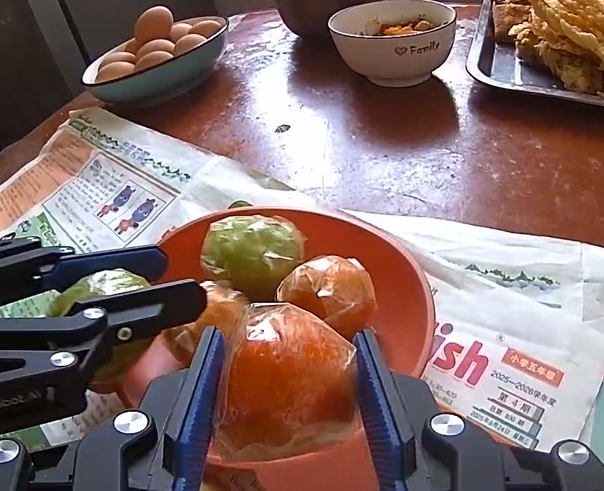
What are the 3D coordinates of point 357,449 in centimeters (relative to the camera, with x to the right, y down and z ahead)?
(2.0, 7.1, 13.9)

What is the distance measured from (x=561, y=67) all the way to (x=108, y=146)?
16.74 inches

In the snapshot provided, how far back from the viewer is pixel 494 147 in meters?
0.28

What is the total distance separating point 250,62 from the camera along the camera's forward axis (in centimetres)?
47.4

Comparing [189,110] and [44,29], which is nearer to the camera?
[189,110]

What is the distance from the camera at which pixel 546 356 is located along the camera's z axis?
0.17 metres

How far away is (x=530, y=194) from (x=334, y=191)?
0.415ft

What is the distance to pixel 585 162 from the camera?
25.1 centimetres

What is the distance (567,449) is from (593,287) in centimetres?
15.2

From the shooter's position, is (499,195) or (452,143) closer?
(499,195)

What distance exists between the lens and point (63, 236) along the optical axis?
1.013ft

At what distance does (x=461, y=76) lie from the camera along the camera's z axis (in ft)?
1.17

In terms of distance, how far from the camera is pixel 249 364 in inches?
4.20

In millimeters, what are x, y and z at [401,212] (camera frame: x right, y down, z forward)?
(59, -19, 254)

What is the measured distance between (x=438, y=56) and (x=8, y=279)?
1.117 feet

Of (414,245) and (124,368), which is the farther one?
(414,245)

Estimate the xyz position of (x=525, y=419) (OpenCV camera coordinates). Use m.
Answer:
(0.093, 0.072, 0.153)

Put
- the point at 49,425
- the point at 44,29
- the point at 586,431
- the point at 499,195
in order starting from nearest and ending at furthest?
1. the point at 586,431
2. the point at 49,425
3. the point at 499,195
4. the point at 44,29

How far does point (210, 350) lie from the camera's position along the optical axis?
0.11 meters

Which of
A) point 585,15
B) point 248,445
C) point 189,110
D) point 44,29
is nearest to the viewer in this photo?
point 248,445

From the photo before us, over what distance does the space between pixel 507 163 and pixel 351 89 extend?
0.17 meters

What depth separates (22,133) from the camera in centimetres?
94.0

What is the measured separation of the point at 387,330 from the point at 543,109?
24.2 centimetres
